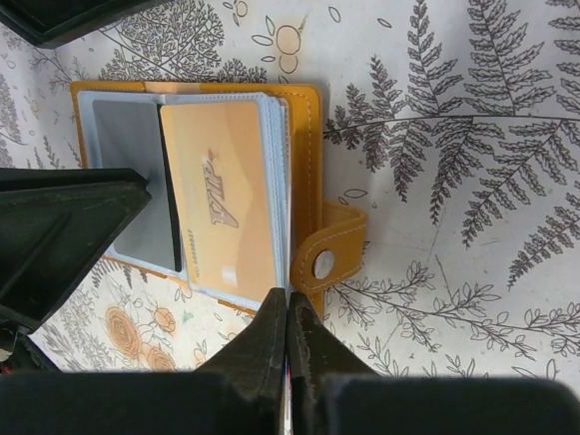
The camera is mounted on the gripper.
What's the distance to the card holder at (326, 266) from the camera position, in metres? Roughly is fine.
0.15 m
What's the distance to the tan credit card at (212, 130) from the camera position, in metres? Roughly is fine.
0.17 m
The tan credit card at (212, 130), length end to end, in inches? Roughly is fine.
3 in
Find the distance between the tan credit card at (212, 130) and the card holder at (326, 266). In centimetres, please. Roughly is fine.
7 cm
